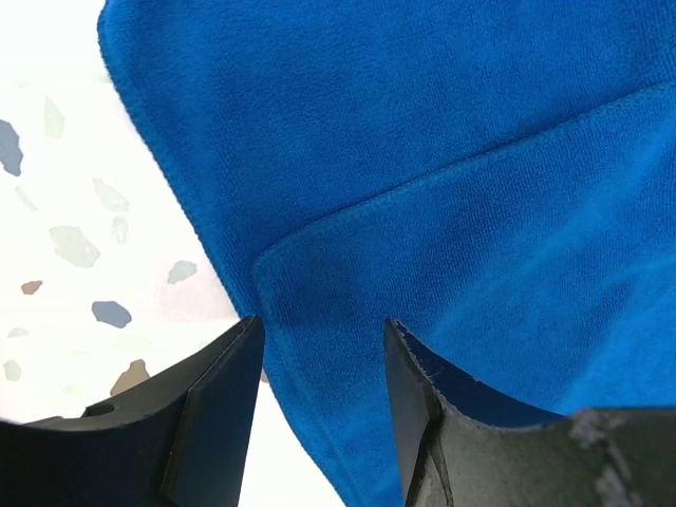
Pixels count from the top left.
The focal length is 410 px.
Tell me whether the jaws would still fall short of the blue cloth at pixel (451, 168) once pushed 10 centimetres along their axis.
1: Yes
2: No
2
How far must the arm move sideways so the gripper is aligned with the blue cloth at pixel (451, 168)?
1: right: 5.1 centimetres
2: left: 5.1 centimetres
1
